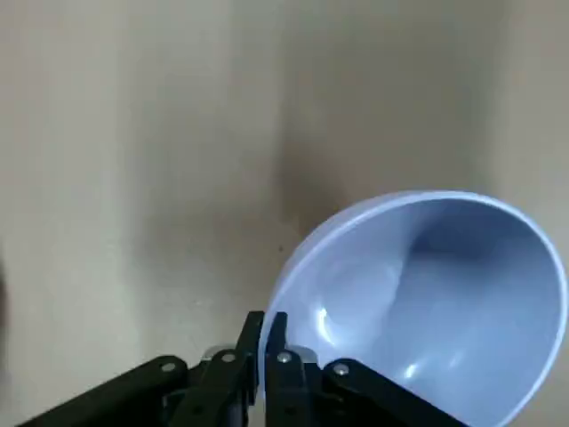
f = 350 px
Q1. Compute the norm of the vector from the purple bowl @ (426, 302) to the point at (36, 225). (Unit: cm) Just the number.
A1. 24.4

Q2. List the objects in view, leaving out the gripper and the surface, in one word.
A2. Bowl

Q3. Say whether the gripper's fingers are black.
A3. Yes, they are black.

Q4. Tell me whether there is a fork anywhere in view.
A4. No, there isn't.

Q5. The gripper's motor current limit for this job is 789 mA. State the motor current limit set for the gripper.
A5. The gripper's motor current limit is 789 mA.

